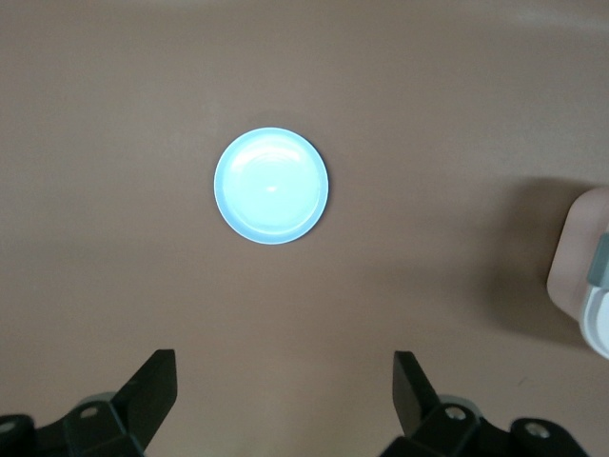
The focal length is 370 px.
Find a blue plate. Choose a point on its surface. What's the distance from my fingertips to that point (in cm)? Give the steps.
Where the fingertips would meet: at (284, 372), depth ≈ 16.4 cm
Blue plate: at (271, 175), depth ≈ 59.9 cm
Forward = object depth - fingertip depth = 59.9 - 16.4 = 43.5 cm
Right of the fingertips ≈ -4.8 cm
Down from the fingertips ≈ -15.4 cm
Straight-line distance = √(forward² + right² + down²) = √(43.5² + (-4.8)² + (-15.4)²) = 46.4 cm
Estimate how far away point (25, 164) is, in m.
0.643
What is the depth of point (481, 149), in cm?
57.0
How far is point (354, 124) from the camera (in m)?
0.582
